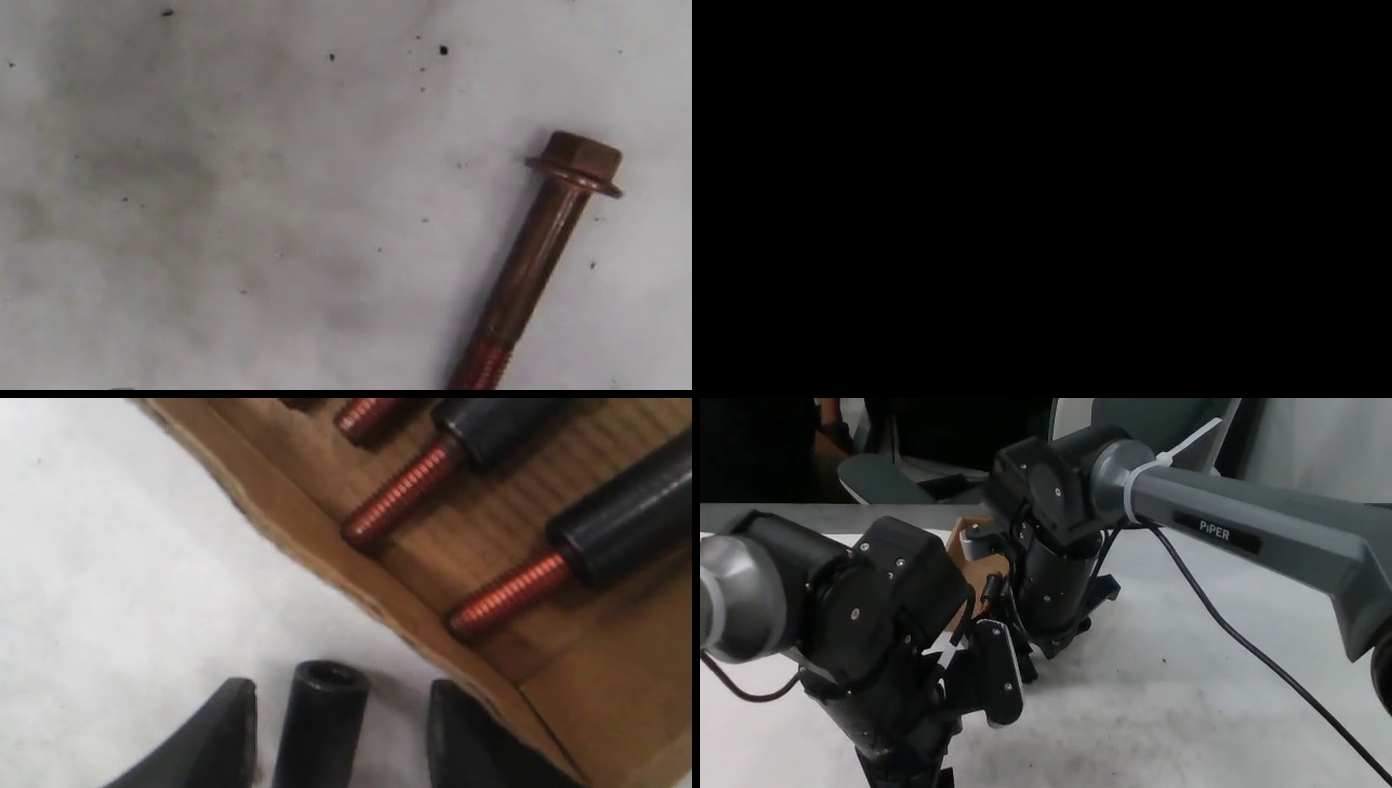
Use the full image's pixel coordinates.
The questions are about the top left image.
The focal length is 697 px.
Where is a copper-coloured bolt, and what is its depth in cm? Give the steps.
Position in the image: (532, 272)
Edge pixels: (449, 378), (595, 142)
Apparent size = √((595 - 449)² + (378 - 142)²) = 278 px
Physical size ≈ 6.1 cm
Distance = focal length · physical size / apparent size = 697 · 6.1 / 278 = 15.3 cm
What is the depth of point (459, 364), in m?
0.16
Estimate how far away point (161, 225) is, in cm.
16.6
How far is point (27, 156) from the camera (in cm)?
16.7
